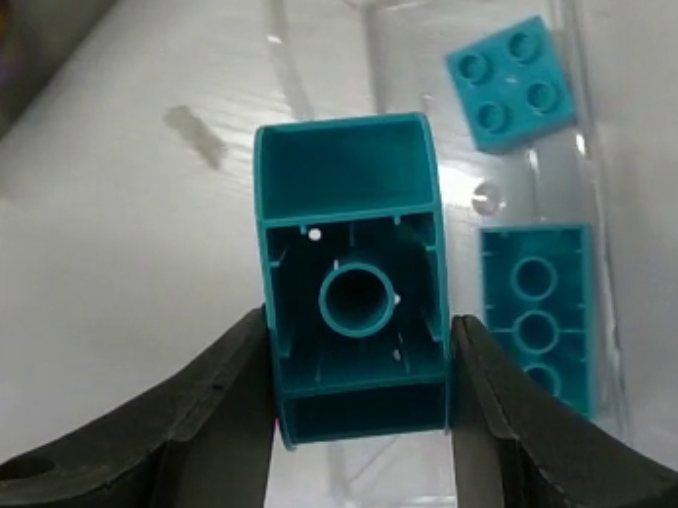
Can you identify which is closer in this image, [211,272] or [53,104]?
[211,272]

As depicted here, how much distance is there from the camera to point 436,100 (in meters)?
0.255

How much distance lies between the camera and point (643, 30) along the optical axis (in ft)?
0.747

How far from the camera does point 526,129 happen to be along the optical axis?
0.727 feet

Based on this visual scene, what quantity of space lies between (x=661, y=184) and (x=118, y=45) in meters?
0.209

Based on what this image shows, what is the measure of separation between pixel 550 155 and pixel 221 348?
15.3cm

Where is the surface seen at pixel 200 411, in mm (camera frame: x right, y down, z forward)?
(-17, 19, 96)

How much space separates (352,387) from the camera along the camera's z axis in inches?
5.24

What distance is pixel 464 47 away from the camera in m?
0.228

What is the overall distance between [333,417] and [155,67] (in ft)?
0.662

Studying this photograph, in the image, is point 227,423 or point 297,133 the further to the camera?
point 297,133

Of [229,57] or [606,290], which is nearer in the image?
[606,290]

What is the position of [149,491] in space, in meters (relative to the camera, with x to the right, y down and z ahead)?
(-0.018, 0.022, 0.074)

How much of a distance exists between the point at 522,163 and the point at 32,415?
0.230m

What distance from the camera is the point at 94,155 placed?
312 mm

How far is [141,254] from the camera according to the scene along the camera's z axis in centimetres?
30.7

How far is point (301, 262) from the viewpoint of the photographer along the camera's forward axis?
13.9 centimetres
